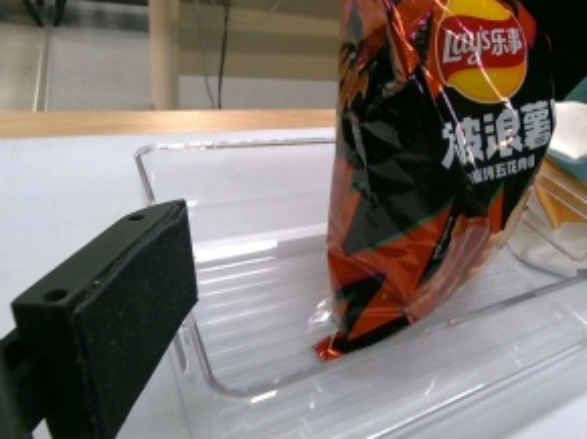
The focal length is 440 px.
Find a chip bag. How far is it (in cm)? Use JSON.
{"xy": [436, 150], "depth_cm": 18.6}
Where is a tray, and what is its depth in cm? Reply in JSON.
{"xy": [231, 272], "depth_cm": 28.3}
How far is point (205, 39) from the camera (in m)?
1.454
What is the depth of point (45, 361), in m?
0.061
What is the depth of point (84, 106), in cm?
188.5
